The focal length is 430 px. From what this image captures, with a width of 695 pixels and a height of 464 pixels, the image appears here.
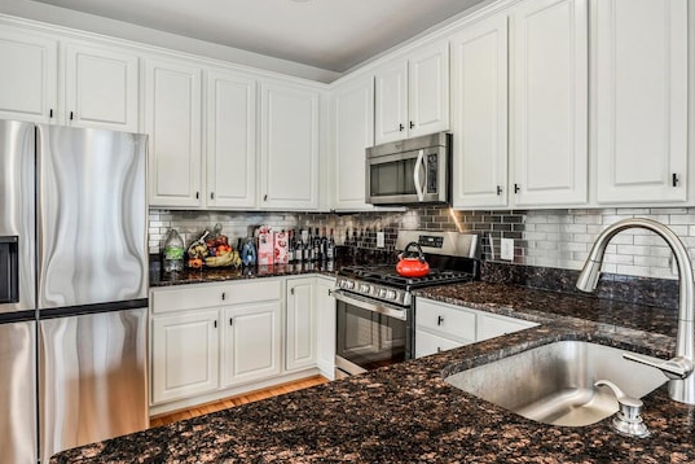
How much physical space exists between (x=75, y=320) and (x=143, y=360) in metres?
0.41

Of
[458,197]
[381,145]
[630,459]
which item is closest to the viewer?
[630,459]

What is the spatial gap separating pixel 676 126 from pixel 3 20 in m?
3.36

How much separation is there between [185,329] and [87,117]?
1.45 meters

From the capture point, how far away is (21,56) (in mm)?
2490

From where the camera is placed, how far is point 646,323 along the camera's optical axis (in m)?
1.59

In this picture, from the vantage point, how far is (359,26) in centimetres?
303

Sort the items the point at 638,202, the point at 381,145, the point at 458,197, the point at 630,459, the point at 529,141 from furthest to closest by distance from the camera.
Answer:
the point at 381,145 → the point at 458,197 → the point at 529,141 → the point at 638,202 → the point at 630,459

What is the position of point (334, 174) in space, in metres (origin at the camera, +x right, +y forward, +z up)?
(-0.10, 3.59, 0.48)

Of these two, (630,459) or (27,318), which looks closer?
(630,459)

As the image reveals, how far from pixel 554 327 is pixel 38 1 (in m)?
3.48

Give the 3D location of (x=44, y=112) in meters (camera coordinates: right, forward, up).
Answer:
(-1.77, 2.57, 0.70)

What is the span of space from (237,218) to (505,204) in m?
2.18

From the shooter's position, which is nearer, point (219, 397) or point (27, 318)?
point (27, 318)

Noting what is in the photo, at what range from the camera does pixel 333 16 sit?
287 cm

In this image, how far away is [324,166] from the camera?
11.9 feet

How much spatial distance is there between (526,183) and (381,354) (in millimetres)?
1263

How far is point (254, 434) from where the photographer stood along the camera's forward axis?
30.4 inches

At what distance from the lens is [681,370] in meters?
0.85

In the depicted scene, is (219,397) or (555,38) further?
(219,397)

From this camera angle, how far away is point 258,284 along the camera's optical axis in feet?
10.0

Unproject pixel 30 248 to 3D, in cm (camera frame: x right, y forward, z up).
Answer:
(-153, 213, -8)

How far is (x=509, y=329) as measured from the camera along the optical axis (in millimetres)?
1872
